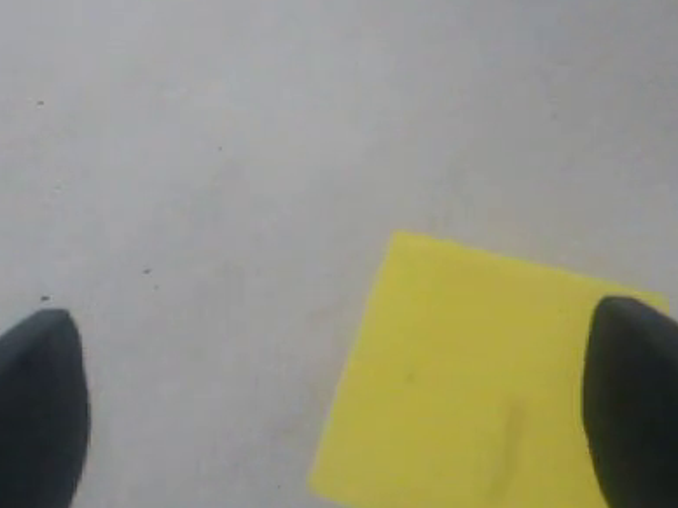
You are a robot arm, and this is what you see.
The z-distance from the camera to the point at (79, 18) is 340 mm.
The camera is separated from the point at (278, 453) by 255 mm.
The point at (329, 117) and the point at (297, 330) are 75 mm apart.
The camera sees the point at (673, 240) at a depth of 239 mm.
